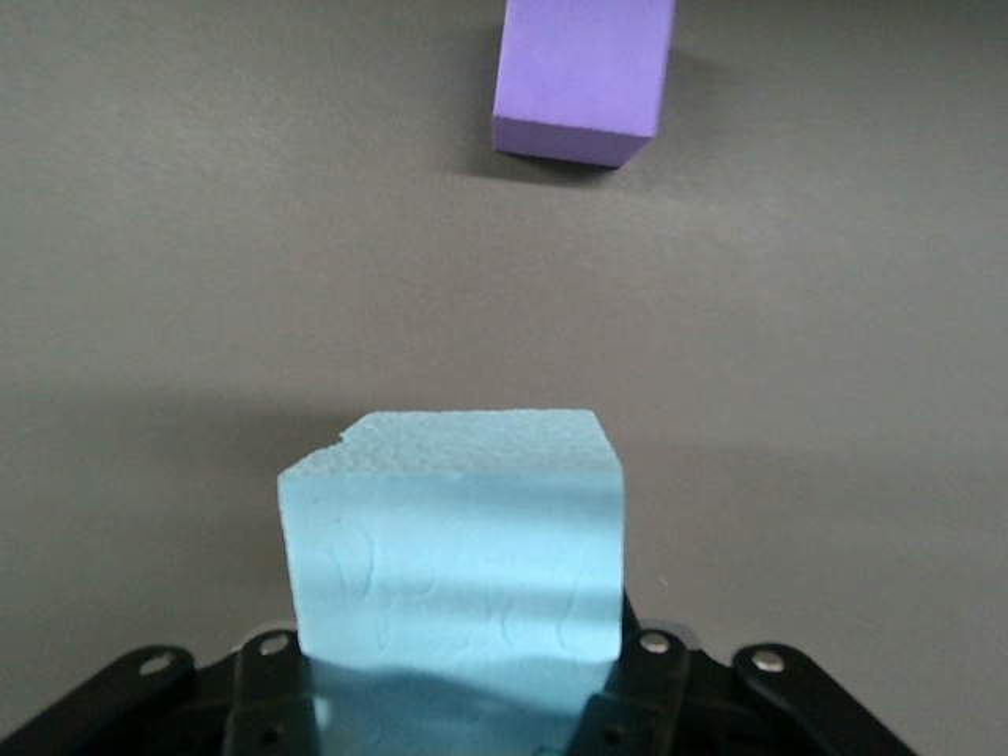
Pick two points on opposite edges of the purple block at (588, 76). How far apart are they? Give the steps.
Physical span ~ 6.2 cm
Edge pixels: (500, 65), (661, 86)
Apparent span = sqrt((661 - 500)**2 + (86 - 65)**2) = 162 px
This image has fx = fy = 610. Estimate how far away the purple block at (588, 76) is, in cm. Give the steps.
Distance from the camera = focal length * physical span / apparent span = 610 * 6.2 / 162 = 23.3 cm
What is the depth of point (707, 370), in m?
0.30
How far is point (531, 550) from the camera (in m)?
0.10
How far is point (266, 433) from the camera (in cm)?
30.1
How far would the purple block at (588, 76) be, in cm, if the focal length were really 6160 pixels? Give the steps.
Distance from the camera = focal length * physical span / apparent span = 6160 * 6.2 / 162 = 235.8 cm
